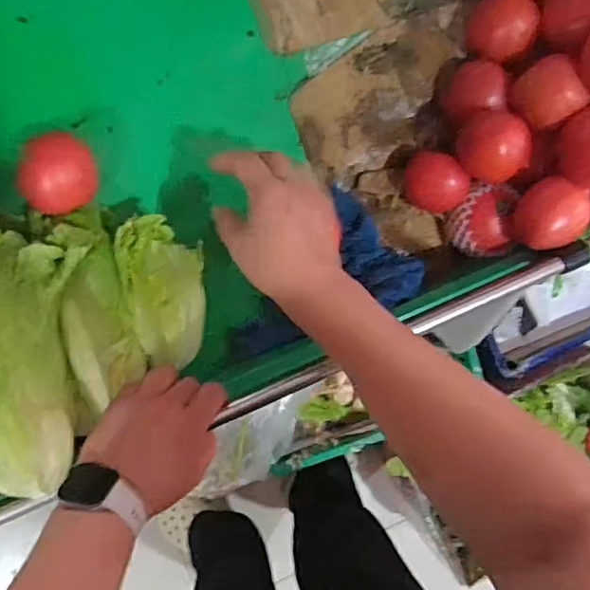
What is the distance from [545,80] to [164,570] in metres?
1.181

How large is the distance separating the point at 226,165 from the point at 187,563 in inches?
42.18

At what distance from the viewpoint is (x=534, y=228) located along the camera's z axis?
55.0cm

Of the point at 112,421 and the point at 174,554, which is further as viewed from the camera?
the point at 174,554

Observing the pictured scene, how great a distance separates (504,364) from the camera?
1107 millimetres

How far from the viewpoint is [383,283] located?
0.572 m

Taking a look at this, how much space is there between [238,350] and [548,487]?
35.0cm

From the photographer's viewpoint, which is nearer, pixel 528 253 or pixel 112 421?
pixel 112 421

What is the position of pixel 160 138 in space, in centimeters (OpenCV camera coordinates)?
(-13.2, -15.4, 57.0)

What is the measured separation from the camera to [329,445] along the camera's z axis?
1.033 metres

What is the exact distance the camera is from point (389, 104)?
59.4 cm

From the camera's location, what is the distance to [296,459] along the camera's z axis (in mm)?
1022

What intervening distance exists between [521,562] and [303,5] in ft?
1.652

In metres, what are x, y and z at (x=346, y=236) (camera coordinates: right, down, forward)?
(0.052, -0.059, 0.585)

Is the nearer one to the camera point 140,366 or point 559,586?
point 559,586

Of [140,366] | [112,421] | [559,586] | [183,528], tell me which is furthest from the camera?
[183,528]

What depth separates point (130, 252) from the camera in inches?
19.77

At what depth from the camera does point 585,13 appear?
0.532 m

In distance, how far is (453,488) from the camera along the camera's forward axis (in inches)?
14.47

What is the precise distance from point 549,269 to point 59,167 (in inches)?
17.64

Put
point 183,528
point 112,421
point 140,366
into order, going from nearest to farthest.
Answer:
point 112,421, point 140,366, point 183,528

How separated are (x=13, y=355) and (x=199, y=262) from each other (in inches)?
6.92

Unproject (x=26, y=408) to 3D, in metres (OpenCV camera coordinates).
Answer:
(-0.208, 0.088, 0.450)
